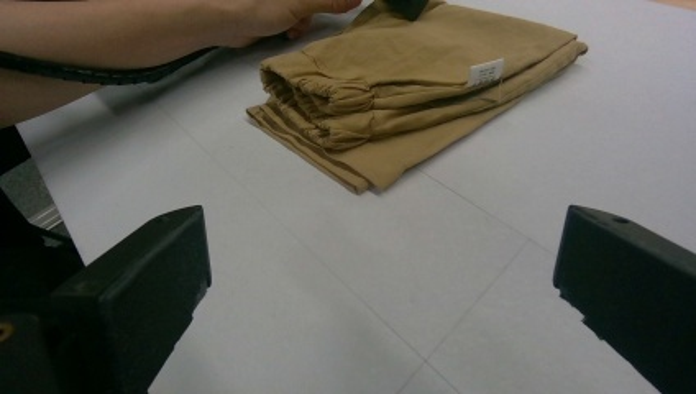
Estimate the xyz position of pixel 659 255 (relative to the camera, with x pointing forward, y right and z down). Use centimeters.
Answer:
(6.8, 6.0, 1.1)

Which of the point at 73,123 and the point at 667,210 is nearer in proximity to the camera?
the point at 667,210

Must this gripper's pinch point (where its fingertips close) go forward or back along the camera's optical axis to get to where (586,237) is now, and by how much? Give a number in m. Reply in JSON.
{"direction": "back", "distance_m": 0.030}

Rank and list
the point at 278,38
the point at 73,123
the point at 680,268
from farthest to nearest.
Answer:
the point at 278,38 → the point at 73,123 → the point at 680,268

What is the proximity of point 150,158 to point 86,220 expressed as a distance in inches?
2.52

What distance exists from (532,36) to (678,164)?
0.146 meters

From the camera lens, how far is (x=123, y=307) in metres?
0.059

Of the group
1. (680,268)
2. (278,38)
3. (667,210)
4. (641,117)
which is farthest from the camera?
(278,38)

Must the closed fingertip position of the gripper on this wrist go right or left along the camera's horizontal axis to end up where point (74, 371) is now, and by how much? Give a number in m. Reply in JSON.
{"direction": "left", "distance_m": 0.051}

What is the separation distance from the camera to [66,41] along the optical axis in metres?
0.251

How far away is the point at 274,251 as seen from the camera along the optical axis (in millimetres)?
220

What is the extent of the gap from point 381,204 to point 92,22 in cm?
24.5

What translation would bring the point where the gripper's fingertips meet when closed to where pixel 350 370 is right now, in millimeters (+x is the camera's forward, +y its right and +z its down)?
(62, -7, 79)

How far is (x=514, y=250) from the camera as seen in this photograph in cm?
20.4

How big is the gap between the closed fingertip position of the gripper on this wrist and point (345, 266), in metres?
0.103

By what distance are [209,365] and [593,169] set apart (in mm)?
258

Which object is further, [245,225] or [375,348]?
[245,225]

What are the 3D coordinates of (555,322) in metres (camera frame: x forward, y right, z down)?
(0.178, 0.105, 0.063)

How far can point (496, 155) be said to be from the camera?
247 millimetres

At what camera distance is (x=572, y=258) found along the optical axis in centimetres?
8.7

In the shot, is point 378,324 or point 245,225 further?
point 245,225

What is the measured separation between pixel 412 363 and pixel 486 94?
19.5 cm

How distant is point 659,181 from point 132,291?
0.282 meters

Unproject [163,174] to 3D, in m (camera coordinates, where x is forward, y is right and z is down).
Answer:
(0.271, -0.140, -0.017)

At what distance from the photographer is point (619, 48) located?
304 millimetres

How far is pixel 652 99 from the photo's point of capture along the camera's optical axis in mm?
263

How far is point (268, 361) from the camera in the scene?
181mm
